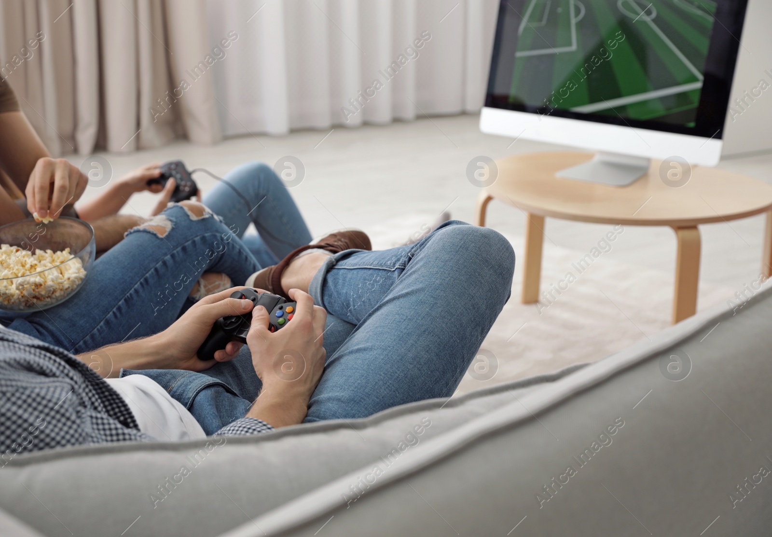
How far does the black game controller at [245, 320] sit from the monitor stand at [608, 169]? -> 110 cm.
How far does the camera sit from the brown shoe? -> 165 cm.
How far is the spot at [102, 263] from me, looking through this camera? -> 151 cm.
What's the z-distance of the black game controller at [245, 320] from the camera? -> 134 cm.
In this picture, how far from the camera is the monitor stand? -> 215 cm.
Find the distance between the spot at [93, 331] and the camera. -> 145 cm.
What's the distance from my viewpoint to the spot at [549, 27]? -> 213 cm.
